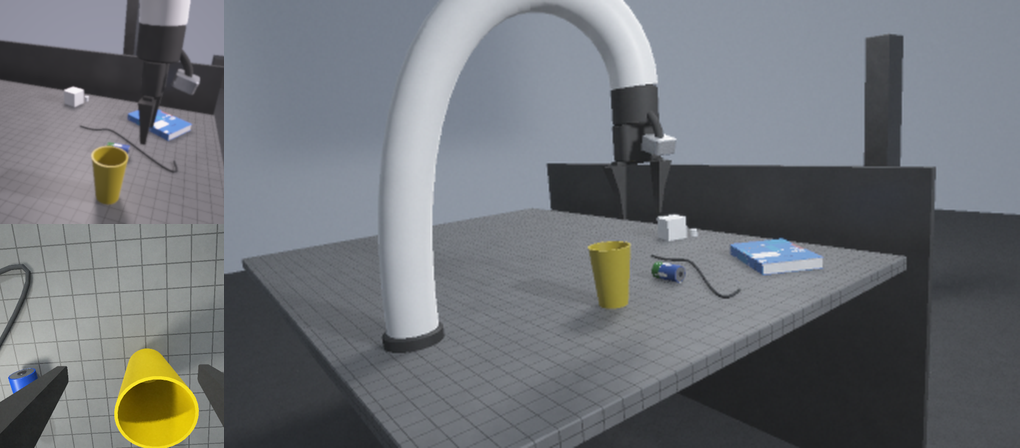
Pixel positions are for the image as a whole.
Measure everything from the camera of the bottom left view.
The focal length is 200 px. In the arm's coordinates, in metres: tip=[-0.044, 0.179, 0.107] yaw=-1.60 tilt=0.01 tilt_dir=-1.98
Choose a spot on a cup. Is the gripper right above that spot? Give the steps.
Cup: at (155, 403)
Spot straight below the gripper: (130, 319)
Offset right in the image ≈ 0.028 m
Offset up in the image ≈ -0.094 m
Image right, in the arm's axes = (cos(yaw), sin(yaw)) = (cos(-1.60), sin(-1.60)) = (-0.029, -1.000)
Image up, in the arm's axes = (-sin(yaw), cos(yaw)) = (1.000, -0.029)
Move = offset right * image right + offset up * image up = 0.028 * (-0.029, -1.000) + (-0.094) * (1.000, -0.029) = (-0.095, -0.025) m
Goal = tip + move = (-0.044, 0.179) + (-0.095, -0.025) = (-0.139, 0.154) m
Length of the move = sqrt((-0.095)^2 + (-0.025)^2) = 0.098 m
Lined up (within 0.02 m)? 0.098 >= 0.02, so no
